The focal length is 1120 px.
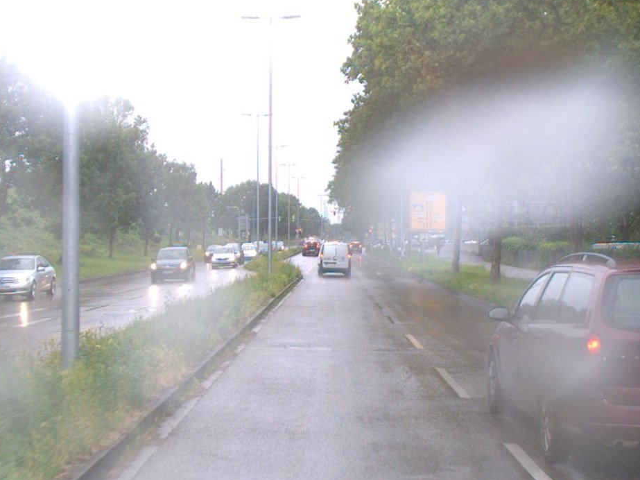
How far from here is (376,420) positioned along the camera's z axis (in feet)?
33.1

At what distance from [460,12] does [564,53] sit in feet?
8.88

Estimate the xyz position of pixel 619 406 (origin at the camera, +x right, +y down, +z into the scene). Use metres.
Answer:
(1.86, 0.98, 6.89)

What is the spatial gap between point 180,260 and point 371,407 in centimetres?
4385

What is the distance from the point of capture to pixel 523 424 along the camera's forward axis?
28.7ft

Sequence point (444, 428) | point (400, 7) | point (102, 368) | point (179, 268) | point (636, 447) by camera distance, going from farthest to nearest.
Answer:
point (179, 268), point (400, 7), point (444, 428), point (102, 368), point (636, 447)

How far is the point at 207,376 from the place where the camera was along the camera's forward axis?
42.7 ft

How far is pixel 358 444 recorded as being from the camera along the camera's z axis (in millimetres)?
8787

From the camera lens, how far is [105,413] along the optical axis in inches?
326

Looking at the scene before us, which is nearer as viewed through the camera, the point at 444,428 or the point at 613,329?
the point at 613,329

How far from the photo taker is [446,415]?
10256 mm

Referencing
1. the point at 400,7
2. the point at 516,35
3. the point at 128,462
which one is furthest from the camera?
the point at 400,7

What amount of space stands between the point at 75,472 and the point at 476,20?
21415 millimetres

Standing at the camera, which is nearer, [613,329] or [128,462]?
[613,329]

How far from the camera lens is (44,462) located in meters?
6.58

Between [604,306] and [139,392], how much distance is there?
13.8ft

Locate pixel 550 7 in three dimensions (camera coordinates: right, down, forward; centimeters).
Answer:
(679, -653, 3292)

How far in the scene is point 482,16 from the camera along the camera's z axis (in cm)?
2719

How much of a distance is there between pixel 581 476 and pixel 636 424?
29.3 inches

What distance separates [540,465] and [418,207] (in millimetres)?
71144

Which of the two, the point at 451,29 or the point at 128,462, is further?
the point at 451,29

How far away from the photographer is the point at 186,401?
35.9 feet

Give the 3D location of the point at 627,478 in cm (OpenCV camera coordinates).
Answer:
(198, 147, 713)
